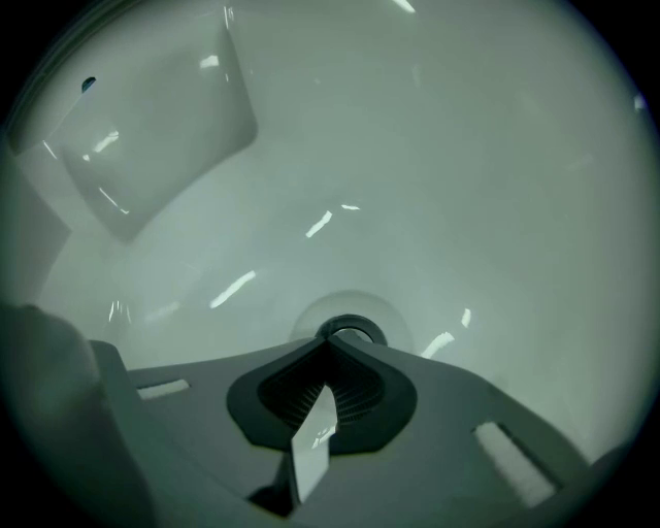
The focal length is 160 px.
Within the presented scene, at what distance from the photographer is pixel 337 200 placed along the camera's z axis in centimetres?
35.4

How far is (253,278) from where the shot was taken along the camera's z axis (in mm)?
328

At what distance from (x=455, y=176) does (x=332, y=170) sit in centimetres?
41.2

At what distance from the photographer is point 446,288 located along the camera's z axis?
396mm

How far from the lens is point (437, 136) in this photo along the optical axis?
381 mm

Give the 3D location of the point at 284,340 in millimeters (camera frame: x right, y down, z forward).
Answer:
(-102, 188, 331)

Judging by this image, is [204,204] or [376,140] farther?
[376,140]

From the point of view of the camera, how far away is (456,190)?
0.40 m

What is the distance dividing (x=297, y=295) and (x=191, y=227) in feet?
0.99

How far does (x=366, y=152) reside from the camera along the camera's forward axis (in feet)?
1.18

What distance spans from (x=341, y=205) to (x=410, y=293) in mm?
288

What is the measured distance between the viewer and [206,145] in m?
0.29

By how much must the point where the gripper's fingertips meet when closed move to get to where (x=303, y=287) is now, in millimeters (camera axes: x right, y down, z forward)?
(-49, 9, 240)

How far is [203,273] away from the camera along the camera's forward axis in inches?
12.10

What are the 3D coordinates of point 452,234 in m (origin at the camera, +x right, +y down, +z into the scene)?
(0.378, -0.077, 0.402)

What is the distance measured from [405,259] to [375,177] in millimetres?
225

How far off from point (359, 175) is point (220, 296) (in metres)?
0.44

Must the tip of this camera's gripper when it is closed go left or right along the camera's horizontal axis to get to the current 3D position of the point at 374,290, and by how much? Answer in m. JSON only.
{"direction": "right", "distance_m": 0.120}

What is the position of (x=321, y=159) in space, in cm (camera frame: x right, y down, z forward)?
(-1.7, -24.5, 34.3)

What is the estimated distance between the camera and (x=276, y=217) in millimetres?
323

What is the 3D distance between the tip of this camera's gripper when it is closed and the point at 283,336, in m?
0.28

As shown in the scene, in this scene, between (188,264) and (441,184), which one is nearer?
(188,264)

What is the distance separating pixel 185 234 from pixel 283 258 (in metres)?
0.25

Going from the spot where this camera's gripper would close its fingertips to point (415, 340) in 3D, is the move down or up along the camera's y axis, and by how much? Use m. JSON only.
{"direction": "down", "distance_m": 0.169}
